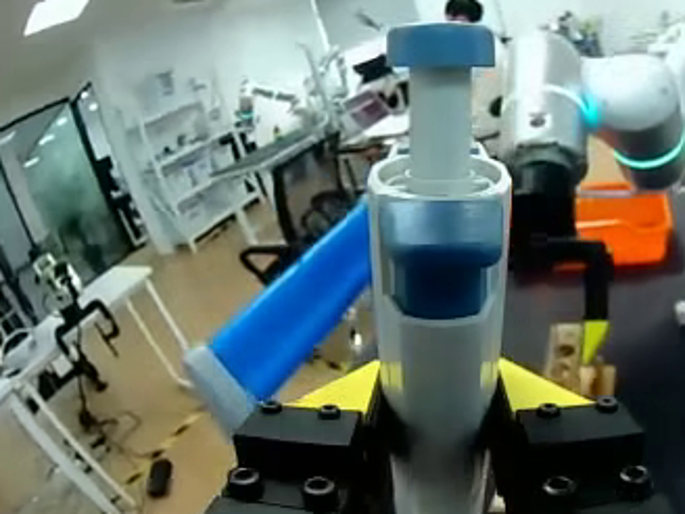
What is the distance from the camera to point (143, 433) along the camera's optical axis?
2.037m

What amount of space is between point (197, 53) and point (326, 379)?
4.492 m

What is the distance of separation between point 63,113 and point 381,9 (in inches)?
185.09

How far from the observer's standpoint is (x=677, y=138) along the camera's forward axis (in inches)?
14.60

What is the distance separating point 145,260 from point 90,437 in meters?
3.265

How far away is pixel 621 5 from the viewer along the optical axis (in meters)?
3.691

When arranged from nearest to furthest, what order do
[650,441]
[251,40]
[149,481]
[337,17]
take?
1. [650,441]
2. [149,481]
3. [251,40]
4. [337,17]

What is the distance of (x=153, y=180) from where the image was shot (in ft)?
15.141

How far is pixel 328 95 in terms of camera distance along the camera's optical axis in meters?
3.308

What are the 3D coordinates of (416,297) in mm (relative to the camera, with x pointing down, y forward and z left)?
(8, 82, -14)

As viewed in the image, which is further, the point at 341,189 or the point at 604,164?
the point at 604,164

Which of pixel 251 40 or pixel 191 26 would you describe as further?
pixel 251 40

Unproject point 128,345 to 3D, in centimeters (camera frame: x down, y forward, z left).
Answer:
(70.1, 305.4, 164.1)

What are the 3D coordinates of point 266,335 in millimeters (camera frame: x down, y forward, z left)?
(68, 376, 67)

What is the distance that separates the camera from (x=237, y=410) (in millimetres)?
331

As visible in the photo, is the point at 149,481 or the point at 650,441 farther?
the point at 149,481

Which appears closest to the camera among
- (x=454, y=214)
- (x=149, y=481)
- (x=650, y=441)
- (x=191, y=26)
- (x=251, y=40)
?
(x=454, y=214)

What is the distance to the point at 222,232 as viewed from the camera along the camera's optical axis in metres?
4.796

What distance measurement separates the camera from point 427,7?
200.86 inches

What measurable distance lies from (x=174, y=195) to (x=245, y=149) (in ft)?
3.982

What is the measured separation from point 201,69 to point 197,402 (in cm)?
416.4

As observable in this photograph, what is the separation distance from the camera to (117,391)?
2.502m

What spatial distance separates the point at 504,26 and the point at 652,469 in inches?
217.31
